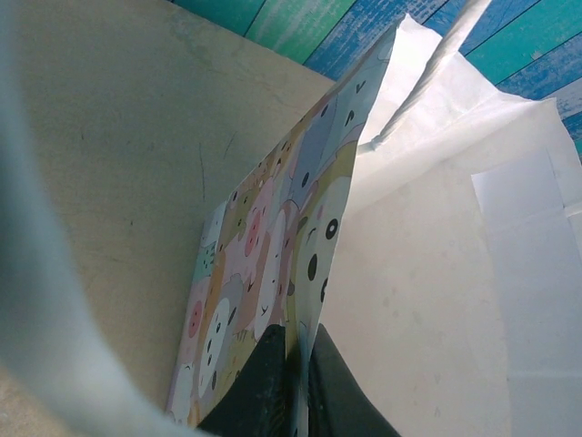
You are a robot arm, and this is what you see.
The camera sees the point at (x=280, y=359) at a depth of 76 mm.
The estimated depth of the point at (x=23, y=98) from the camera is 294 mm.
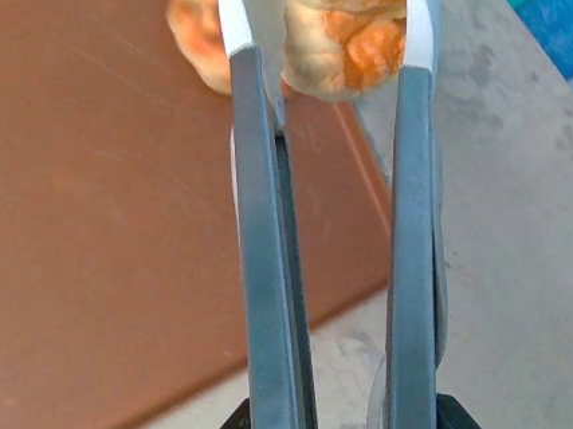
The camera sees the point at (x=456, y=246) at a depth of 433 mm.
The estimated depth of the point at (x=23, y=426) from the camera is 288 mm.
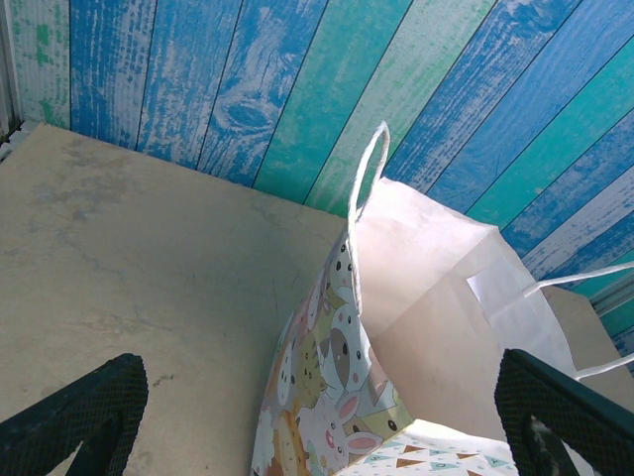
The camera sees the point at (x=167, y=425) at a depth of 371 mm.
The estimated depth of the point at (x=604, y=193) from the camera is 685 mm.
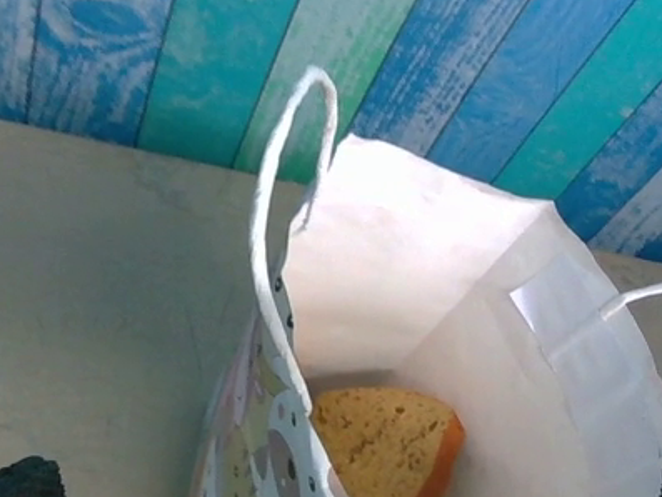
The camera sees the point at (x=647, y=261) at a depth of 860 mm.
The estimated depth of the point at (x=164, y=0) from the camera is 529 mm.
